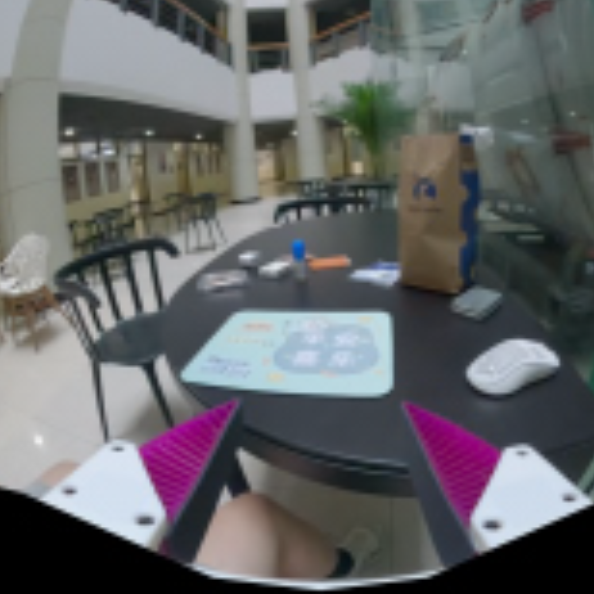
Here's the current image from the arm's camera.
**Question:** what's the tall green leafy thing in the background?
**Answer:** It's a plant.

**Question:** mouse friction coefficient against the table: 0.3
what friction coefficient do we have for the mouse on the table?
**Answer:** The mouse's friction coefficient against the table is 0.3.

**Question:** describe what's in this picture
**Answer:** A gripper with two jaws faces a round table holding a mouse, a mat, a paper bag and some small items, in a large indoor hall with chairs and pillars.

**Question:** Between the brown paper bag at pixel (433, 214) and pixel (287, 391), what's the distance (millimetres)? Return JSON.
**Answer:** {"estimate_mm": 390}

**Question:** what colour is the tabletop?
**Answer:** The tabletop is black.

